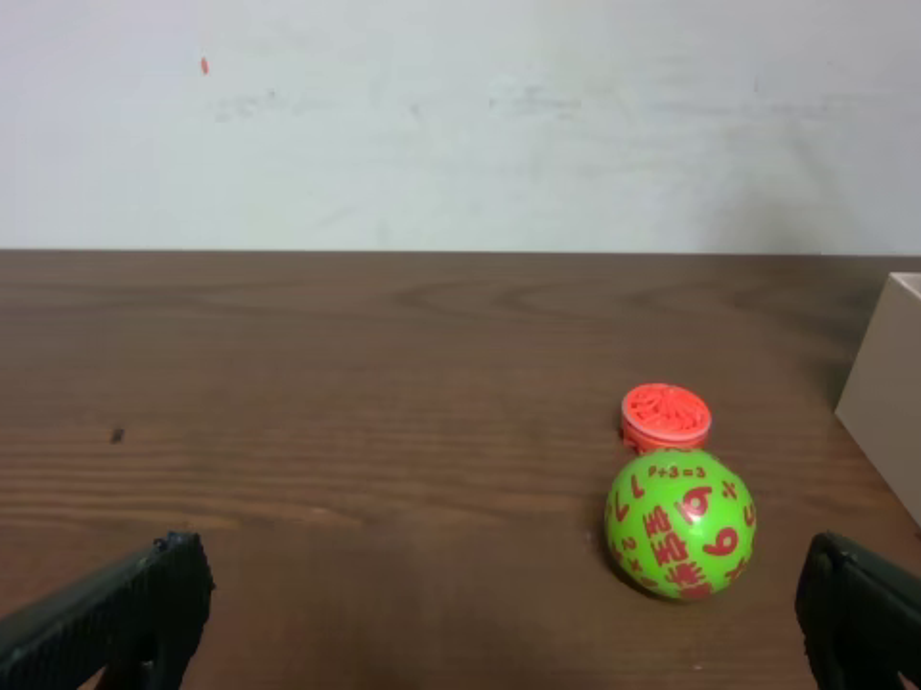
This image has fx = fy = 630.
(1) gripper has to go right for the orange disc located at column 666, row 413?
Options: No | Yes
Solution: Yes
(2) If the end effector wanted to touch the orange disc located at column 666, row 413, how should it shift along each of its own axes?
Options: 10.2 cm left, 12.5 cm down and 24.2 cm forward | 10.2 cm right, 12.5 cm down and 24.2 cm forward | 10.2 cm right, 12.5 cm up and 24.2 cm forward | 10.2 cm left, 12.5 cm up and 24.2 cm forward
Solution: 10.2 cm right, 12.5 cm down and 24.2 cm forward
